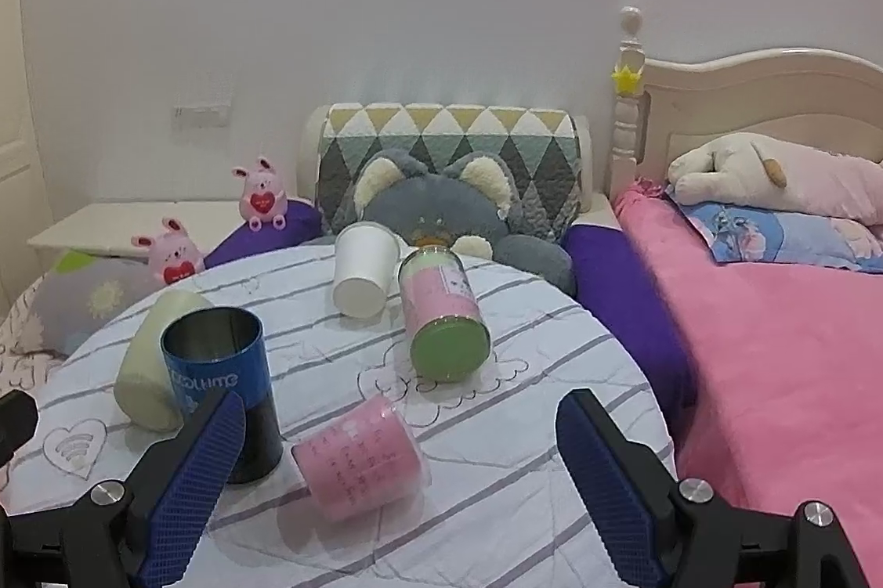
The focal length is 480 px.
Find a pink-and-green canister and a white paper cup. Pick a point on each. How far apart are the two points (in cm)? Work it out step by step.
Pink-and-green canister: pixel (443, 317), depth ≈ 36.6 cm
White paper cup: pixel (362, 270), depth ≈ 46.7 cm
Offset across the image ≈ 7.8 cm
Depth offset = 46.7 - 36.6 = 10.1 cm
Straight-line distance = √(offset across the image² + depth offset²) = √(7.8² + 10.1²) = 12.8 cm
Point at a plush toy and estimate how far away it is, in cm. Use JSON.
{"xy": [799, 180], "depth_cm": 89.6}
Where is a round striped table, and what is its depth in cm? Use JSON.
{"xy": [407, 556], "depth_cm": 24.4}
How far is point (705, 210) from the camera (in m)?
0.96
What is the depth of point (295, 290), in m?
0.53
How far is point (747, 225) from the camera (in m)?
0.88
